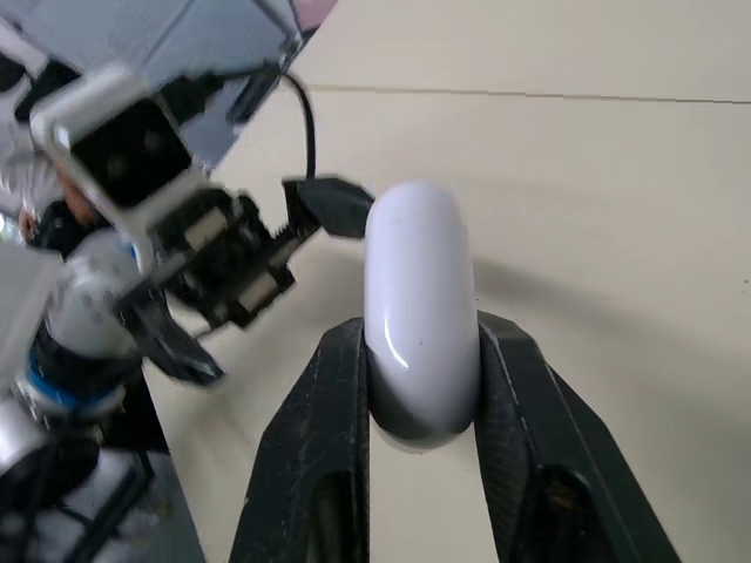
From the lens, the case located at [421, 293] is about 8.1 centimeters away.
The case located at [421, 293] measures 2.0 centimeters across.
